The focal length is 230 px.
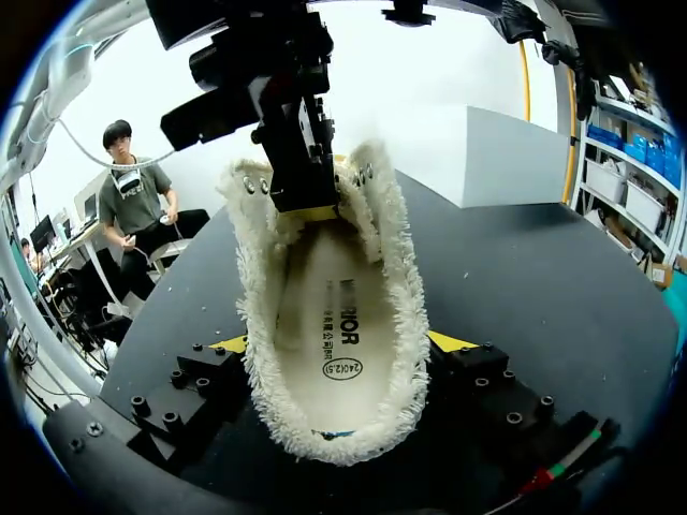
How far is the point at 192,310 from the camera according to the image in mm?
157

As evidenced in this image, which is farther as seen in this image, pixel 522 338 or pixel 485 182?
pixel 485 182

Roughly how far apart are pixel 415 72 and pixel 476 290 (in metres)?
1.599

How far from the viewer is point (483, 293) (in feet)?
0.483

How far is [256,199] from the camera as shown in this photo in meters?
0.116

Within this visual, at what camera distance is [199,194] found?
1.421m

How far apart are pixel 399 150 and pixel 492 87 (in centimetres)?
158.7

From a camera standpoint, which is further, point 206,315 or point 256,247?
point 206,315

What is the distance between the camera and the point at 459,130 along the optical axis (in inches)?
9.04

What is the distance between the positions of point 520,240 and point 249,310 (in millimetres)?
266

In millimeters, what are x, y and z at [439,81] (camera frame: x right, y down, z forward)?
(651, -1194, 1110)

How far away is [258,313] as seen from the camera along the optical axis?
0.287 feet

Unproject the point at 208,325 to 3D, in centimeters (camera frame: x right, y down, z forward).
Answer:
(-10.2, 5.3, 14.3)

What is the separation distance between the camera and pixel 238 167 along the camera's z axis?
107 millimetres

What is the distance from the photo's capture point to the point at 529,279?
14.9 centimetres

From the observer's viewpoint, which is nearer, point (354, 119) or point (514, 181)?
point (514, 181)

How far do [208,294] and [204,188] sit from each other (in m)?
1.622

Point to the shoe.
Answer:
[321, 428]
